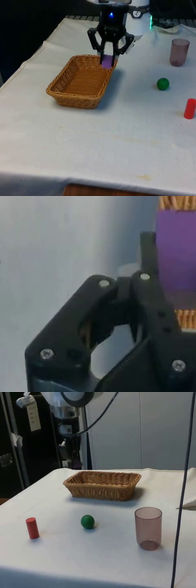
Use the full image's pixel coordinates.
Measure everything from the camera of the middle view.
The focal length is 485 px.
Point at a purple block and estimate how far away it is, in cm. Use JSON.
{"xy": [182, 257], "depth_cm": 21.2}
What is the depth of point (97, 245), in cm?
41.3
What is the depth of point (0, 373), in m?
0.487
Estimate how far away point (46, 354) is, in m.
0.154
